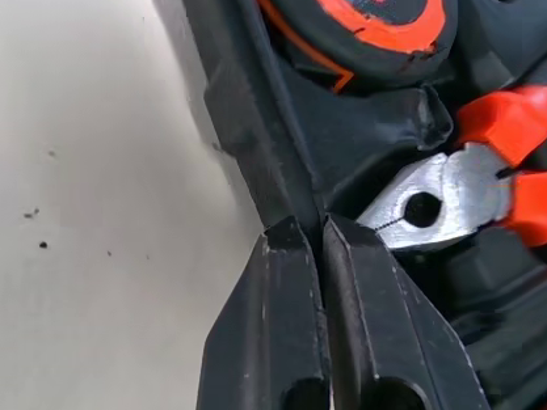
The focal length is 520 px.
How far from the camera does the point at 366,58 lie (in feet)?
0.362

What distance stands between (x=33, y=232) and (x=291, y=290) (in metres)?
0.072

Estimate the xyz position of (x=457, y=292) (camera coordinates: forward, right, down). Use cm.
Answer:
(12.3, 4.3, 2.1)

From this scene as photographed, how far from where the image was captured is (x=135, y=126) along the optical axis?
129 millimetres

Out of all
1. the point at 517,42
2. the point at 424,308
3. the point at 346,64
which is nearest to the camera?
the point at 424,308

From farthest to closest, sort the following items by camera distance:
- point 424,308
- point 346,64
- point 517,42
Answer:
point 517,42
point 346,64
point 424,308

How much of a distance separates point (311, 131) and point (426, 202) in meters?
0.031

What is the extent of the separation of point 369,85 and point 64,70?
73 mm

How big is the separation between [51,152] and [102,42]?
0.104 ft

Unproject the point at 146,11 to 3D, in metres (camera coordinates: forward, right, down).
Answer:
(0.137, -0.034, -0.052)

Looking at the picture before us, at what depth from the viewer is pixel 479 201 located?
12.0 centimetres

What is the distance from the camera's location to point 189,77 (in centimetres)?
13.8

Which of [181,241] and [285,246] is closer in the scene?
[285,246]

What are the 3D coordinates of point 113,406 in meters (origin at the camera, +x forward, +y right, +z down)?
(0.115, -0.036, 0.045)

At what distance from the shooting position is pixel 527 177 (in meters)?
0.126

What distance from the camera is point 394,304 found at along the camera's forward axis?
70mm

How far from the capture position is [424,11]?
0.397ft

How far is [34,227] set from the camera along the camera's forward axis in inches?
4.53

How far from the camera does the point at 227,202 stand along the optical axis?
13.4cm

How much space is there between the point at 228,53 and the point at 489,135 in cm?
6.4

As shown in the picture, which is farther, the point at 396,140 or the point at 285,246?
the point at 396,140

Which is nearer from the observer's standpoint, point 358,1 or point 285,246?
point 285,246

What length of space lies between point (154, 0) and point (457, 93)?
8.4 centimetres
